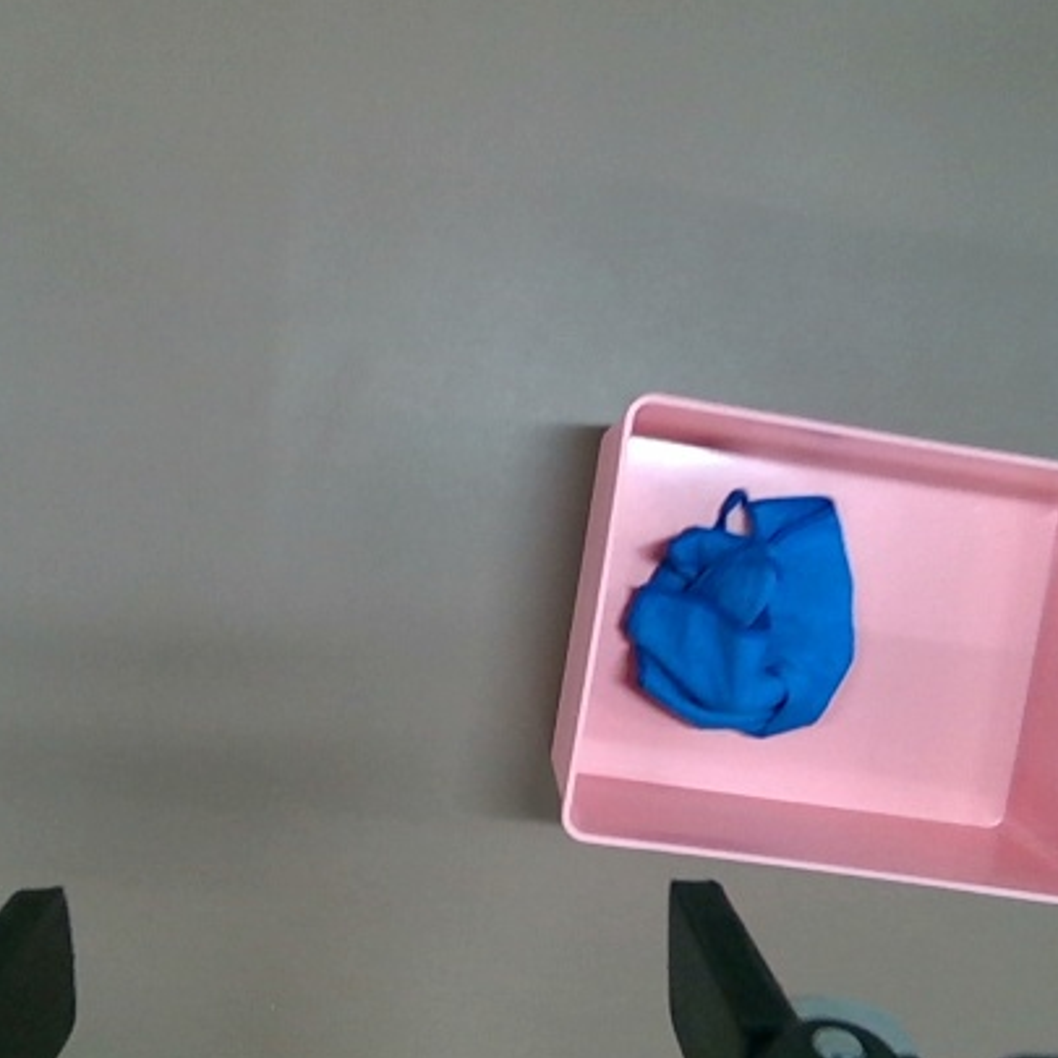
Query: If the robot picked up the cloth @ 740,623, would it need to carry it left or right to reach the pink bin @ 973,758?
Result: right
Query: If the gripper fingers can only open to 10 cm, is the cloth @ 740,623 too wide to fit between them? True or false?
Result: true
